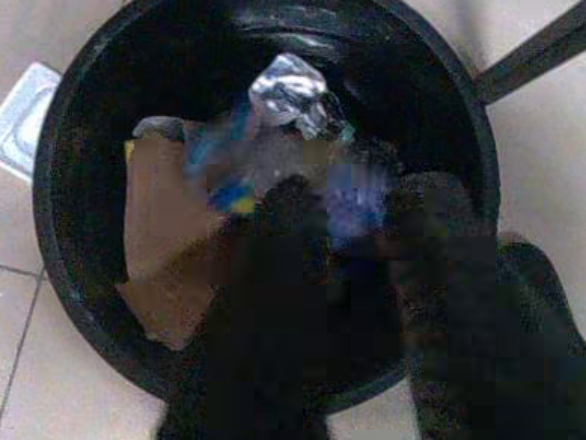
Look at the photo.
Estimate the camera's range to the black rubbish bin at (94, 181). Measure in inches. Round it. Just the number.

16

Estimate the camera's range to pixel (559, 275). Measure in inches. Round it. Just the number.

23

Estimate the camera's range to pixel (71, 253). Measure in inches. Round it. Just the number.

14

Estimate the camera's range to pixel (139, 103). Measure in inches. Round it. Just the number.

16

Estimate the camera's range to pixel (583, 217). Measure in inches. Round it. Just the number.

23

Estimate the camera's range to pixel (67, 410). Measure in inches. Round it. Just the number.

22

